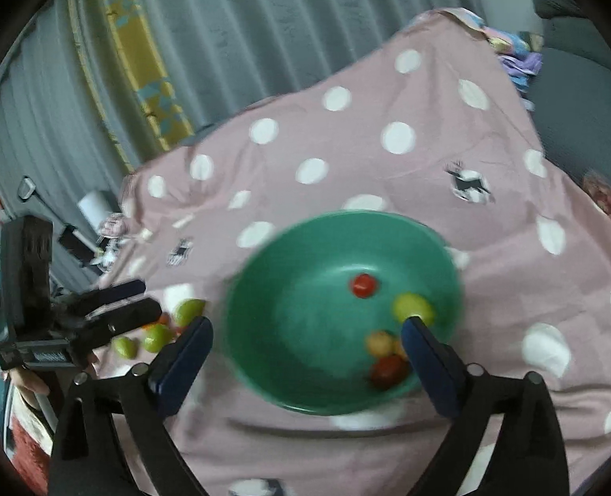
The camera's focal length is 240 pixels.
Prompt: What's the depth to the spot at pixel (299, 317)?
[A] 471 millimetres [B] 267 millimetres [C] 831 millimetres
Response: B

Prompt: Work out how far the spot at pixel (273, 317) is from the camera's viewpoint.
[A] 95 millimetres [B] 260 millimetres [C] 157 millimetres
Response: B

Prompt: Between the spot at pixel (112, 177) and the spot at pixel (476, 239), which is at greater depth?
[A] the spot at pixel (476, 239) [B] the spot at pixel (112, 177)
Response: B

Prompt: Would the spot at pixel (399, 133) be more than 270 millimetres from the camera in this shot?
[A] No [B] Yes
Response: B

